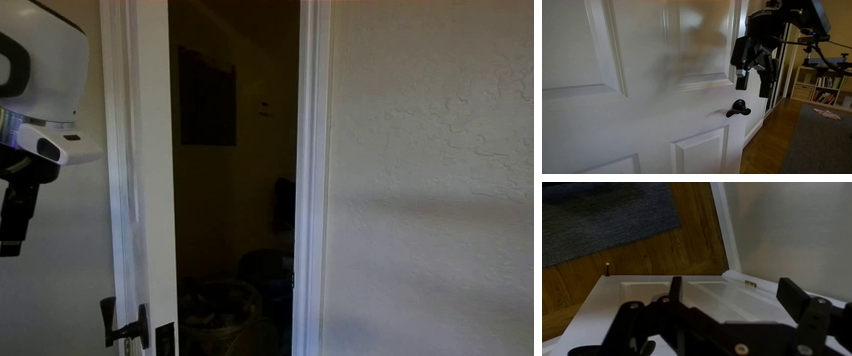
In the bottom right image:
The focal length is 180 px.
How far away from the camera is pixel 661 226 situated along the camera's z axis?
1.128 meters

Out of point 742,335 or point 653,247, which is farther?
point 653,247

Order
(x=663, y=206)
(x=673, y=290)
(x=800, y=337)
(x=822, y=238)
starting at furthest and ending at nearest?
(x=663, y=206), (x=822, y=238), (x=673, y=290), (x=800, y=337)

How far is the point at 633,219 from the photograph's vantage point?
1.056 meters

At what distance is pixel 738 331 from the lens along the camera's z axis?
91mm

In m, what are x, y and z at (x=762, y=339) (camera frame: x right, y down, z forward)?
(0.031, 0.034, 0.086)

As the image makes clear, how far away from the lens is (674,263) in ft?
4.025

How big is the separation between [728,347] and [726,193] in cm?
116.8

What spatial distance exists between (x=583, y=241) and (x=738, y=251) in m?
0.945

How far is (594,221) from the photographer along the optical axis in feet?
3.247

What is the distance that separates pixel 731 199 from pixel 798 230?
1.523ft

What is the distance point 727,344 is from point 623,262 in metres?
1.139

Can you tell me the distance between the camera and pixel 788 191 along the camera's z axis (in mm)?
745

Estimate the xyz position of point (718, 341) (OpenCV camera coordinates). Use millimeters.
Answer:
(8, 30, 73)

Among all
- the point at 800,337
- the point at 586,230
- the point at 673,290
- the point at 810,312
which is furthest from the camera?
the point at 586,230

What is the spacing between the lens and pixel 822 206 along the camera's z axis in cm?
65.3

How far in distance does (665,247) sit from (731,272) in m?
0.522

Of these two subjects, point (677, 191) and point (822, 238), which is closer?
point (822, 238)

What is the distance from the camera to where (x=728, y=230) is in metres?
1.221

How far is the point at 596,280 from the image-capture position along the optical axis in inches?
41.88

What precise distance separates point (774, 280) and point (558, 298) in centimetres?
123.0

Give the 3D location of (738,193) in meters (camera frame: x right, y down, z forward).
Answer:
(0.226, -0.434, 1.016)

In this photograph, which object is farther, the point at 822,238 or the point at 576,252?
the point at 576,252
